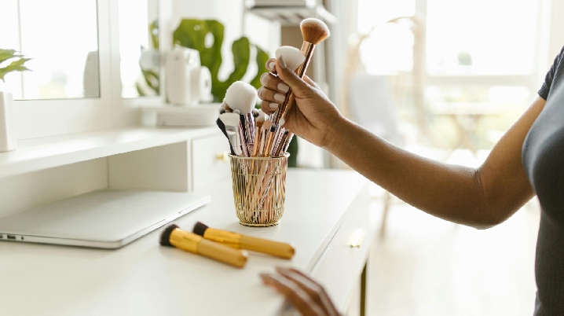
the brush with black ferrule at <245, 241> distance to camera: 1.10 meters
the point at <90, 111> to the brush holder cup at <259, 189> dist: 0.52 meters
estimated depth of the brush holder cup at <259, 189>: 1.23 meters
camera range to the point at <54, 126>: 1.48 meters
camera depth of the makeup brush at <307, 49>: 1.23 meters
